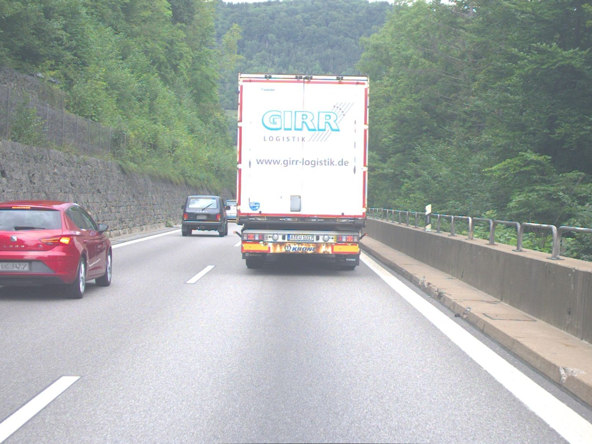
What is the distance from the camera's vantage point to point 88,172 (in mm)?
40023

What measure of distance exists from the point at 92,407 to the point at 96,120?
135 feet

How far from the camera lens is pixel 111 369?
11283 mm

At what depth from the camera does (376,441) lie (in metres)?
8.10

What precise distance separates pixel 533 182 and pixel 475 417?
139 ft

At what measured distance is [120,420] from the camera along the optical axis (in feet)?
28.4

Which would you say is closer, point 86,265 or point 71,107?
point 86,265

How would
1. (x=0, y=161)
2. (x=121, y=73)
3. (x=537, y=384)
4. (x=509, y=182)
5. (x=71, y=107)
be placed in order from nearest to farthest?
(x=537, y=384)
(x=0, y=161)
(x=71, y=107)
(x=509, y=182)
(x=121, y=73)

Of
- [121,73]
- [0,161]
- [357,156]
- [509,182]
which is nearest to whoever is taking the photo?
[357,156]

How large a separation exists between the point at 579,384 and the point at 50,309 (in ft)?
29.4

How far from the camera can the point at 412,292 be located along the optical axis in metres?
21.1

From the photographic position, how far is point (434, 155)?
2975 inches

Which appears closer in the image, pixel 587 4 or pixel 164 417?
pixel 164 417

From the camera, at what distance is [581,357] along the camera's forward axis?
453 inches

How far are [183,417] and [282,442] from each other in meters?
1.15

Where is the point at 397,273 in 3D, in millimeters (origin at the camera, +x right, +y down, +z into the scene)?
(2112, 1071, 26310)

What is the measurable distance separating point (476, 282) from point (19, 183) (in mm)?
13012

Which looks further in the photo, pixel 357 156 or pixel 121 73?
pixel 121 73

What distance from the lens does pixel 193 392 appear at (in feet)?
32.9

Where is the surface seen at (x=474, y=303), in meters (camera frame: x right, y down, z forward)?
(2.47, 1.12, 17.49)

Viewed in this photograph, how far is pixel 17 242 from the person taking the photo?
56.0ft

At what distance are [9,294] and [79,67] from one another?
3756 centimetres

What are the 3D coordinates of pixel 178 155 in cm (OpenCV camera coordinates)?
(-680, -381, 7348)
